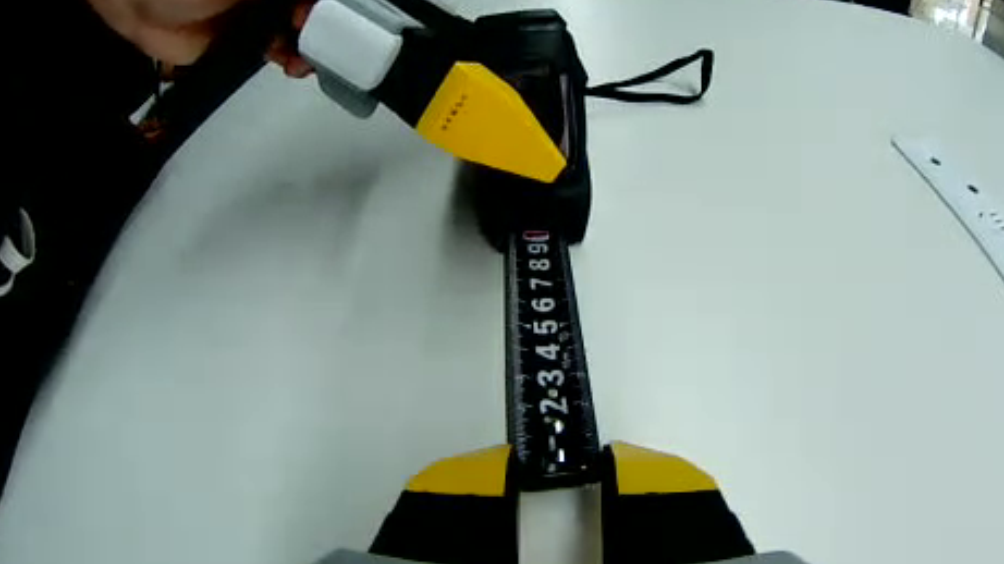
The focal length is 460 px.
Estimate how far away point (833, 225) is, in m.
0.198
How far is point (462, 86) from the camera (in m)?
0.140
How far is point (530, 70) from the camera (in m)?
0.158
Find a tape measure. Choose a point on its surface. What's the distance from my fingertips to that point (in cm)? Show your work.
Where the fingertips would meet: pixel (580, 437), depth ~ 12.5 cm
Tape measure: pixel (549, 408), depth ~ 12.3 cm
Ahead = object depth - fingertip depth = 12.3 - 12.5 = -0.2 cm
Right of the fingertips ~ -0.9 cm
Down from the fingertips ~ -1.1 cm
Distance = sqrt(ahead**2 + right**2 + down**2) = sqrt((-0.2)**2 + (-0.9)**2 + (-1.1)**2) = 1.4 cm
